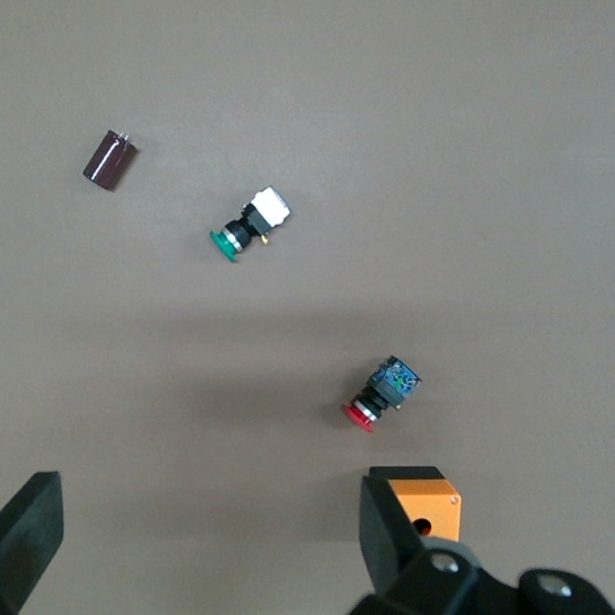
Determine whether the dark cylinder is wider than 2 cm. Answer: Yes.
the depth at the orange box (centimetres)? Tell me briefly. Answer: About 49.6 cm from the camera.
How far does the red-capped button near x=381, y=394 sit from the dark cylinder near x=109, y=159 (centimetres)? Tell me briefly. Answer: I'd say 35.7 cm.
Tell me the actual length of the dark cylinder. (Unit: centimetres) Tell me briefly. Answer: 5.4 cm or so.
